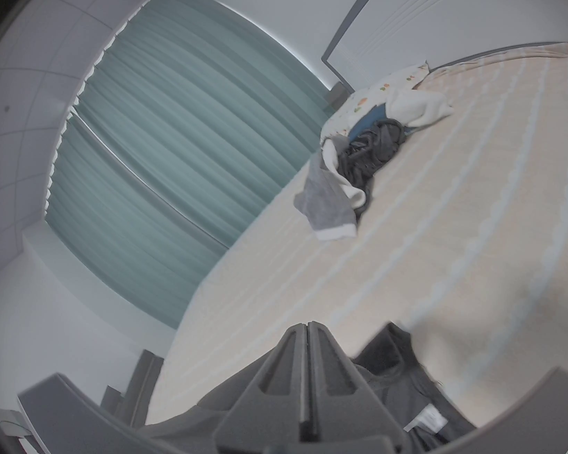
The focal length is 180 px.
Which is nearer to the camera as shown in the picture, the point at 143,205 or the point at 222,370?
the point at 222,370

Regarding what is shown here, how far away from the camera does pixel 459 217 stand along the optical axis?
156 mm

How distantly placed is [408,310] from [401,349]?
4.2 cm

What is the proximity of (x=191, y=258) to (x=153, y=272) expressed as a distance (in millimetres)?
542

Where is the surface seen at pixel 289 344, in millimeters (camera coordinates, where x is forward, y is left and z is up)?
(73, -1, -54)

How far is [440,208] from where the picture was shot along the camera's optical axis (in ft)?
0.614

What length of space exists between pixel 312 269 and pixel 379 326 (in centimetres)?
18.7

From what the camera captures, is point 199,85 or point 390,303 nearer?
point 390,303

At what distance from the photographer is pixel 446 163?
0.216 metres

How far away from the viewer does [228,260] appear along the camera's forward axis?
108.6cm

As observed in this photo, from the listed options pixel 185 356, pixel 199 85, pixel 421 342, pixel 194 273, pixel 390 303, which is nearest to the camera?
pixel 421 342

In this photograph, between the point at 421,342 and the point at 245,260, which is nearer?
the point at 421,342

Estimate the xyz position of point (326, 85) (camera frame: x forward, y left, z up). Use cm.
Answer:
(134.6, -35.6, 128.0)

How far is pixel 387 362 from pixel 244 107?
1724mm

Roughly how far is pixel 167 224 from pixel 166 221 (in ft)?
0.109

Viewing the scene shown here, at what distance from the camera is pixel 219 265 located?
1.277 meters

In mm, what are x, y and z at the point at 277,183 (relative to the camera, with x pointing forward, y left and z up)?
(1600, 57, 385)

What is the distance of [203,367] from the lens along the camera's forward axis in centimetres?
42.2

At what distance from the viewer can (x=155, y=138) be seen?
1334mm

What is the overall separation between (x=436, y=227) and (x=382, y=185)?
0.584 ft

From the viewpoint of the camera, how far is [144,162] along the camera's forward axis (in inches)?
54.84

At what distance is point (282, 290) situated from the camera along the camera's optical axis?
1.235 feet

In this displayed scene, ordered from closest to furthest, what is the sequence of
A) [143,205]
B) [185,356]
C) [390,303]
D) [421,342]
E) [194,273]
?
[421,342] → [390,303] → [185,356] → [143,205] → [194,273]
